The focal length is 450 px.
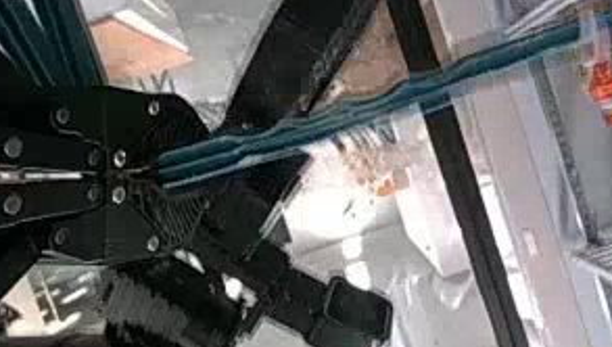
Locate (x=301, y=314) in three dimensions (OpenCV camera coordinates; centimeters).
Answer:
(-0.2, 8.4, 27.0)

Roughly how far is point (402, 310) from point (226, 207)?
0.539 metres

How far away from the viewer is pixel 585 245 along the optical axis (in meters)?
0.547

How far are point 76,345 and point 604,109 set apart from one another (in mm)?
521

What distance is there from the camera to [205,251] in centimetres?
26.7

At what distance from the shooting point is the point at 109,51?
776 mm

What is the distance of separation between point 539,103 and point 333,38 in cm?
46.3

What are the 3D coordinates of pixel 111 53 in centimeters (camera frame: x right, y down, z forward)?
(-31.6, -19.7, 77.7)

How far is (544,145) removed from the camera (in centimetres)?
55.0

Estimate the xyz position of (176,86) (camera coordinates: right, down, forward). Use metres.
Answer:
(-0.210, -0.143, 0.770)

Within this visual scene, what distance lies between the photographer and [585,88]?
44.6cm

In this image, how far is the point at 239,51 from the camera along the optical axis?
29.46 inches

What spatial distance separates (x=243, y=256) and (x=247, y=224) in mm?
40

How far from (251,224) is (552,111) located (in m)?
0.470

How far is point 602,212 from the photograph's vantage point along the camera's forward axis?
548mm

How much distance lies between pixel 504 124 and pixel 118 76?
612 mm

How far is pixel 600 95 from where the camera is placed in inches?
16.96

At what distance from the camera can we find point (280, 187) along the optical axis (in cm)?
23.0
